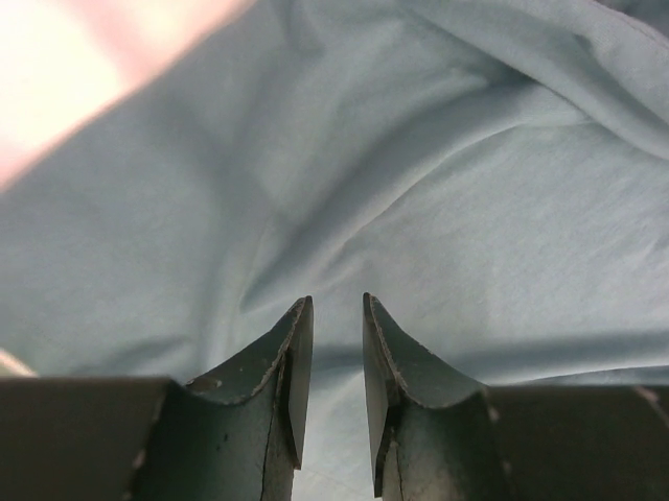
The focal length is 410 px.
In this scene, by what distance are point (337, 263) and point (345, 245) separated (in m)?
0.01

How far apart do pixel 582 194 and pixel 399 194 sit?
0.315 feet

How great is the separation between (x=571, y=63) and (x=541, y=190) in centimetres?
5.8

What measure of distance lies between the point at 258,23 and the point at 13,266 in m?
0.16

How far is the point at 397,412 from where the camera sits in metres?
0.08

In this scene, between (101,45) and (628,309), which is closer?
(101,45)

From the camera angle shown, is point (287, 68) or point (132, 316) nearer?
point (287, 68)

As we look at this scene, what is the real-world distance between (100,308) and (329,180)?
0.13 metres

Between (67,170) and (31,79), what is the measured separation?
3.5 cm

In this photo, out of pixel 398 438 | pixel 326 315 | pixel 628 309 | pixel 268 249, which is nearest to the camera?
pixel 398 438

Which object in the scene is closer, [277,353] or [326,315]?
[277,353]

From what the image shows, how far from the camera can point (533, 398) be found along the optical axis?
33mm

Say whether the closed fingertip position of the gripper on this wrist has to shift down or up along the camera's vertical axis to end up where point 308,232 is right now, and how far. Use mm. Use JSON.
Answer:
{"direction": "up", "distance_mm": 28}

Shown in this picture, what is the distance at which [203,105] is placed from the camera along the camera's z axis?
0.543 ft

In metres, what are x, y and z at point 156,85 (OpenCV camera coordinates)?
(-0.072, -0.066, 0.160)

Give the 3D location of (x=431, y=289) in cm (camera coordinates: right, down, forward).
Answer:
(5.0, 2.1, 22.5)

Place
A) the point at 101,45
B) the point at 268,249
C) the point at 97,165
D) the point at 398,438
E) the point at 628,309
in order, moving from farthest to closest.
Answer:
the point at 628,309 → the point at 268,249 → the point at 97,165 → the point at 101,45 → the point at 398,438

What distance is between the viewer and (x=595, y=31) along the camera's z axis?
170 mm

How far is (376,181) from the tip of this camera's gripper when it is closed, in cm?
6.9

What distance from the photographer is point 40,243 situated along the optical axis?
0.18 meters

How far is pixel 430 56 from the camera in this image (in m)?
0.17

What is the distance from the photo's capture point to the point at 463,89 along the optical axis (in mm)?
175

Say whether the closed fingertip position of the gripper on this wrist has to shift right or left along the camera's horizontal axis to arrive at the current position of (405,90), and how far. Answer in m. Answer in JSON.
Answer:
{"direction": "right", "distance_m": 0.029}

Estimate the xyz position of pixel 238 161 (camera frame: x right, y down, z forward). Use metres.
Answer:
(-0.044, -0.040, 0.178)

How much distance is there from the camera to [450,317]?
0.775 feet

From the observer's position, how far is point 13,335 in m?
0.20

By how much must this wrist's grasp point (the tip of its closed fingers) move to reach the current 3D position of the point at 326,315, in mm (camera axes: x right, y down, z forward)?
(-6, 16, 75)
